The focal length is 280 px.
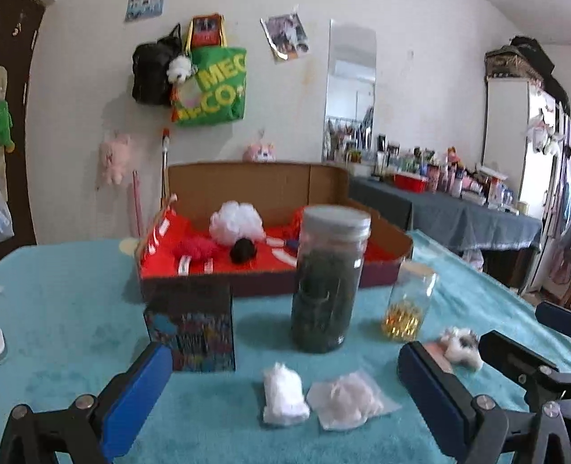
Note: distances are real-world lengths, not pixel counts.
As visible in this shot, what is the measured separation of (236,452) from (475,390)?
0.216 m

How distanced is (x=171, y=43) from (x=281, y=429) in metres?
1.486

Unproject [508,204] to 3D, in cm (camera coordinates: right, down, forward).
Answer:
(123.4, -19.9, 115.9)

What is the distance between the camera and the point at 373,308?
31.8 centimetres

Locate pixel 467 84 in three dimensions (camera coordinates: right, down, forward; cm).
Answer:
(132.2, -114.0, 148.8)

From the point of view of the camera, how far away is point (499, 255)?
1401 mm

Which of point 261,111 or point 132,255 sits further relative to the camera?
point 261,111

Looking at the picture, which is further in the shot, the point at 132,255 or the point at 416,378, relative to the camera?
the point at 132,255

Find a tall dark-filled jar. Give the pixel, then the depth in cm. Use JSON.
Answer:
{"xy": [329, 282], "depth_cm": 21.8}

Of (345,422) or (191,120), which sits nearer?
(345,422)

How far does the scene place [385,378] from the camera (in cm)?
20.6

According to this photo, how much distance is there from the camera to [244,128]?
1338 millimetres

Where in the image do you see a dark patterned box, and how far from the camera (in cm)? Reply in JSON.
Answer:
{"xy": [194, 335], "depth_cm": 19.2}

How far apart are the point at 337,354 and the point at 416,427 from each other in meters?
0.104

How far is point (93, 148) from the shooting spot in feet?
3.824

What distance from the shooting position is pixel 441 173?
1342 mm

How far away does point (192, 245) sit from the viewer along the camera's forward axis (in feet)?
1.268

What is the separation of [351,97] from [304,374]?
1.522 metres

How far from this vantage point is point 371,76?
4.502 ft
